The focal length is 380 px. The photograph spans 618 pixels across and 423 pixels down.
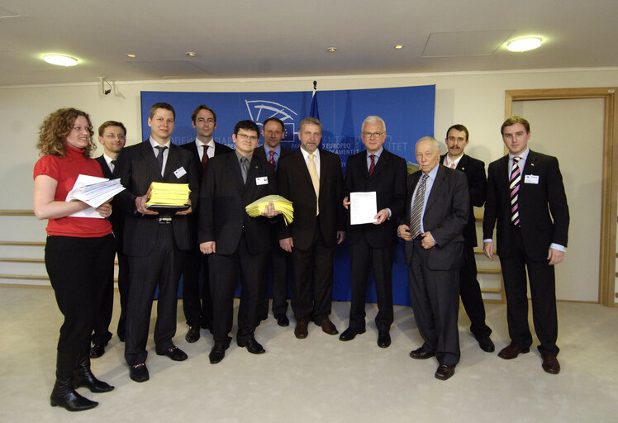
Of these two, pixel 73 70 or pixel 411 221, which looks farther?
pixel 73 70

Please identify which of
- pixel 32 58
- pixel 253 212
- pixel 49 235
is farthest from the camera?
pixel 32 58

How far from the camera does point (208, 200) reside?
118 inches

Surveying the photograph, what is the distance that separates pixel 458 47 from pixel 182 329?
3.88m

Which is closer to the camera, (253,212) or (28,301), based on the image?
(253,212)

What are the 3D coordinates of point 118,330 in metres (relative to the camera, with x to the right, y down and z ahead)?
(-1.75, 1.09, 3.50)

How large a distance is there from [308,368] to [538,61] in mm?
4016

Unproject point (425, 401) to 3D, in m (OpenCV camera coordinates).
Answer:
(0.77, 1.25, 2.50)

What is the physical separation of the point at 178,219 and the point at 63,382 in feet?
4.15

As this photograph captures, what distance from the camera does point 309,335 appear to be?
3553mm

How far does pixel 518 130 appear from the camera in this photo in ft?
9.52

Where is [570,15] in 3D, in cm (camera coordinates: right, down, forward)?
(204, -153, 298)

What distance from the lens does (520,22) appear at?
10.3 feet

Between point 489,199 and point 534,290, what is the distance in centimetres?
78

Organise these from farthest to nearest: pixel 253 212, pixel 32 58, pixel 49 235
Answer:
pixel 32 58 → pixel 253 212 → pixel 49 235

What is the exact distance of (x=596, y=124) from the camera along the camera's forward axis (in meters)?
4.54

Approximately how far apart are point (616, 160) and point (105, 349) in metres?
5.73

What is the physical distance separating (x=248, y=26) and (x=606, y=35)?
3.17m

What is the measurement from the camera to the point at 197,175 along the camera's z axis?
306 centimetres

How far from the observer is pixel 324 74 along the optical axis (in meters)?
4.74

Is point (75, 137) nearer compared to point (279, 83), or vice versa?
point (75, 137)

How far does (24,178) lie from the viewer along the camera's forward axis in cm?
541

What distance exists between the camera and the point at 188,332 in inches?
140
